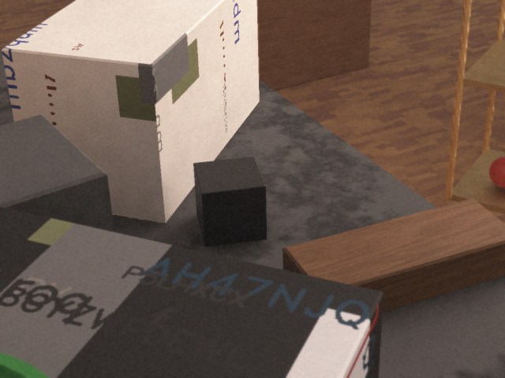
- How long would a straight line from the block at (230, 201) to pixel (148, 259) be?
- 12.8 cm
- Could you estimate how far the box at (140, 89) is from the camera?
- 36.1 cm
- Distance from camera to pixel (245, 47) minus distance to pixel (128, 161): what is it?
- 8.0 cm
- Distance of the block at (230, 201) from the lens?
- 36.6 cm
